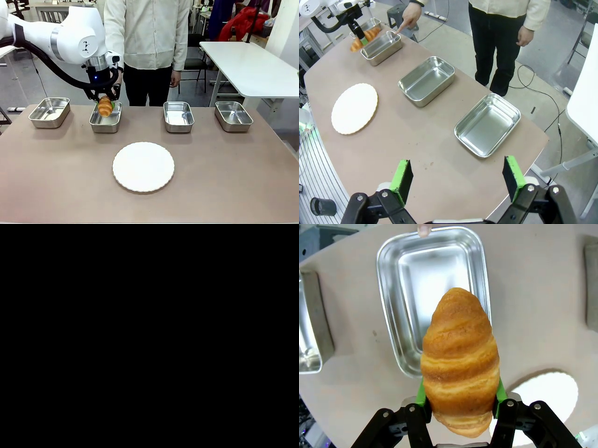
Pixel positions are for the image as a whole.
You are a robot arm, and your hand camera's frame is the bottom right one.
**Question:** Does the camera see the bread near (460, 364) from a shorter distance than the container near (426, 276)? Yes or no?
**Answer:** yes

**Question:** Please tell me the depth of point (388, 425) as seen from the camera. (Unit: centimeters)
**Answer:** Maybe 9.2 cm.

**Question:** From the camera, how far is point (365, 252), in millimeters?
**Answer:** I'd say 218 mm.

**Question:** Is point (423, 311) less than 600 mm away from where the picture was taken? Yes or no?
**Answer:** yes

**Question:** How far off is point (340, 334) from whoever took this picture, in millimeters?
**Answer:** It's about 264 mm away.

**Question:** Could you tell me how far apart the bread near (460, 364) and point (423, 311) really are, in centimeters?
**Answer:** About 16.3 cm.

